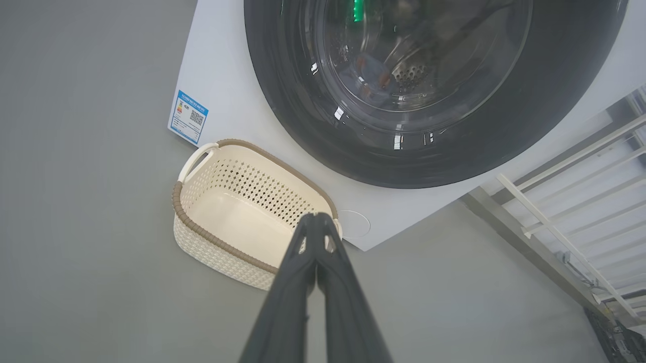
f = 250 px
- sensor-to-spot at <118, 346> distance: 12.4 inches.
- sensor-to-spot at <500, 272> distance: 45.4 inches.
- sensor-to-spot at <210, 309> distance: 15.9 inches.
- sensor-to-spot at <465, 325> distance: 30.3 inches.
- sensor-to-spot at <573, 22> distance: 10.6 inches.
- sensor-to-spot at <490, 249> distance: 49.0 inches.
